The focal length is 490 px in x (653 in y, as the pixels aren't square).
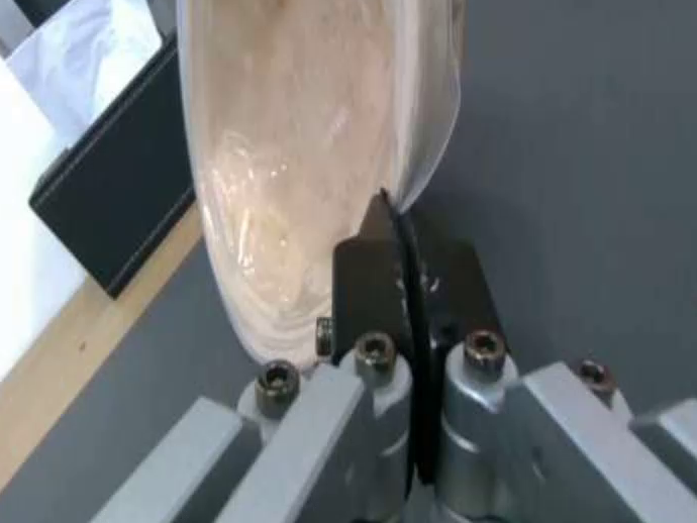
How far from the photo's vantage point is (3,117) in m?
0.522

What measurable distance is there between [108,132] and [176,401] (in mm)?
231

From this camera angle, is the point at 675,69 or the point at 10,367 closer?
the point at 675,69

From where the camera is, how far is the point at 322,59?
0.627ft

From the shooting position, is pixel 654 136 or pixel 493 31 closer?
pixel 654 136

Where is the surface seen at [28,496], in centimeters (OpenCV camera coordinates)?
(-21.0, 11.6, 32.7)

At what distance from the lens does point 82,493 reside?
0.286 metres

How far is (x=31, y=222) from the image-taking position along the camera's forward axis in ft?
1.809

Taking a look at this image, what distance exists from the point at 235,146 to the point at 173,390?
0.123 m

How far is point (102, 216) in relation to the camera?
0.431 m

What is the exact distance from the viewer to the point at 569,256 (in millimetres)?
165

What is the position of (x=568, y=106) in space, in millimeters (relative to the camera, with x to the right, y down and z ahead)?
(95, -50, 209)

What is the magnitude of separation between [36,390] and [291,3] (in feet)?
1.315

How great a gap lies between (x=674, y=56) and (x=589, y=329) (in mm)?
101

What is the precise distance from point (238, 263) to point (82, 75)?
32.6 centimetres

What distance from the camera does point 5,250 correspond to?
54.2 cm

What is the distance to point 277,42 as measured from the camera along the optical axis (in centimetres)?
20.2

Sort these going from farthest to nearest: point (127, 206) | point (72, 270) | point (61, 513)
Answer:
point (72, 270) > point (127, 206) > point (61, 513)

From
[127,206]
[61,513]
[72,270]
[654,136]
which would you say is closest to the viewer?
[654,136]

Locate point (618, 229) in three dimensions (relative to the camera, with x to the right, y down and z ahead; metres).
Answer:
(0.088, -0.008, 0.159)

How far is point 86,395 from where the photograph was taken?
362 mm

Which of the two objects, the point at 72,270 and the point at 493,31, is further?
the point at 72,270

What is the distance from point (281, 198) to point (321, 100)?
37 millimetres
